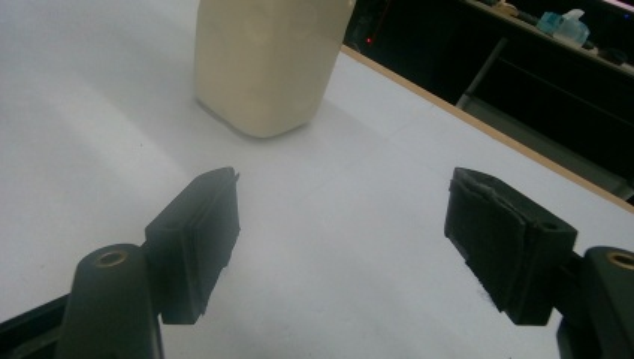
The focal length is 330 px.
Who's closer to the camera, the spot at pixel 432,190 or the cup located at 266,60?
the cup located at 266,60
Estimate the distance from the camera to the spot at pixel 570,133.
138.0 centimeters
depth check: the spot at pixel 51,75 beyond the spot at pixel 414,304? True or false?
true
